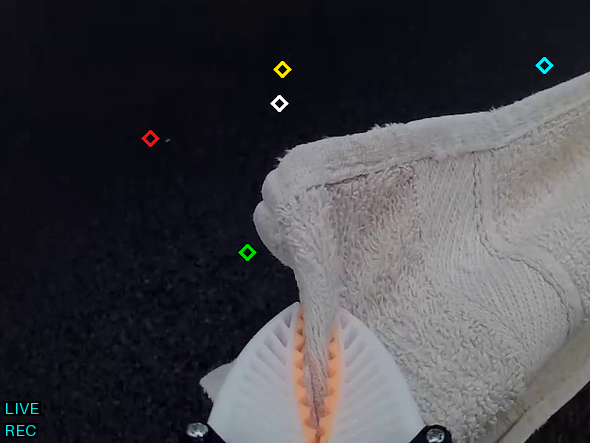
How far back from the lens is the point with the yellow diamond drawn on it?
0.275 metres
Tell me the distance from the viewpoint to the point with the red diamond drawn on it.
0.245 metres
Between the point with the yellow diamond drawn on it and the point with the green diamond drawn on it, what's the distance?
0.120 metres
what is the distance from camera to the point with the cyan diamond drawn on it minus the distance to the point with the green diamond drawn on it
0.080 metres
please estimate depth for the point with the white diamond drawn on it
0.259 metres
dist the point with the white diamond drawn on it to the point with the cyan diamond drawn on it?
0.178 metres
